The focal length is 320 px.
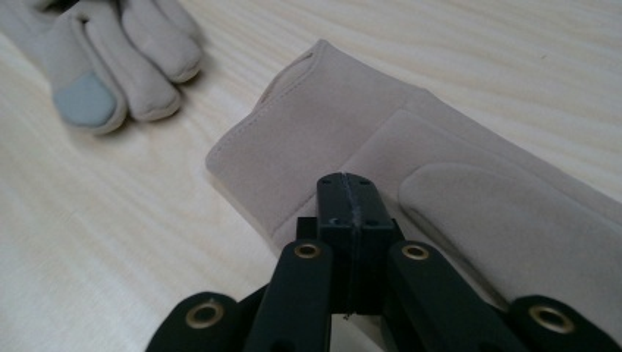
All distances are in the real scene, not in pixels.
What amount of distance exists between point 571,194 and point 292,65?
0.124 metres

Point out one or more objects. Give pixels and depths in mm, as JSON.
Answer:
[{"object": "glove", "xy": [351, 132], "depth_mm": 126}]

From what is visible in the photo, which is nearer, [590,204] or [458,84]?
[590,204]

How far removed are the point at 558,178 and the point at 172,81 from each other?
16.7 cm

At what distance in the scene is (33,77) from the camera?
172 millimetres

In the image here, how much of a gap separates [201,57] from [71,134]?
7.1cm

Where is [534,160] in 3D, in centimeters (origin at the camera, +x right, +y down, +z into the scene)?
(7.9, -0.5, 11.2)

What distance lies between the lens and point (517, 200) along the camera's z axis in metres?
0.095

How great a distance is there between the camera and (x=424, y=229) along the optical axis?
98mm

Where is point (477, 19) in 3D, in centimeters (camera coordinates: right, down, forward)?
(8.8, -8.2, 16.6)

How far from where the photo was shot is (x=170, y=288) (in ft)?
0.367

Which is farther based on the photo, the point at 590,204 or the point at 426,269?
the point at 590,204

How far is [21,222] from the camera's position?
0.129 metres

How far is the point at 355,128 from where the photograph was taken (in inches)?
5.01

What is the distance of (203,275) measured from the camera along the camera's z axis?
0.371 ft

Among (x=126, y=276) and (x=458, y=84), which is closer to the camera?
(x=126, y=276)

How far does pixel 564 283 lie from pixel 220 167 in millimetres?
115

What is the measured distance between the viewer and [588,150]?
12.7 centimetres
